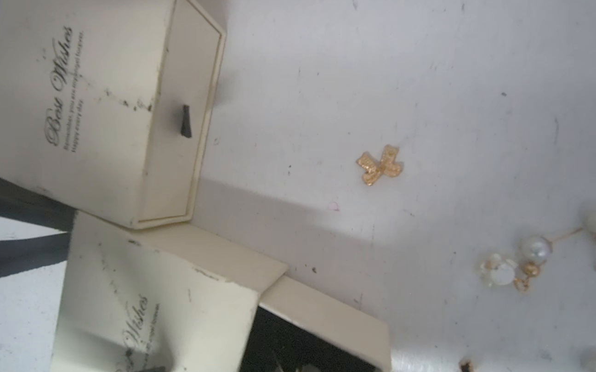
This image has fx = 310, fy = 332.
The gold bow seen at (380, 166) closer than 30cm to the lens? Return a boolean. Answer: true
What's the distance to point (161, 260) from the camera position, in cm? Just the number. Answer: 10.1
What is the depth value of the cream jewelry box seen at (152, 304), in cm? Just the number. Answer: 10.2
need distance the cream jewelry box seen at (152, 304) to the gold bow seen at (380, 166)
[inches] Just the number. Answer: 3.8
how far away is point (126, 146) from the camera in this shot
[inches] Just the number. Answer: 4.0
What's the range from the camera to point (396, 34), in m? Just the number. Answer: 0.123
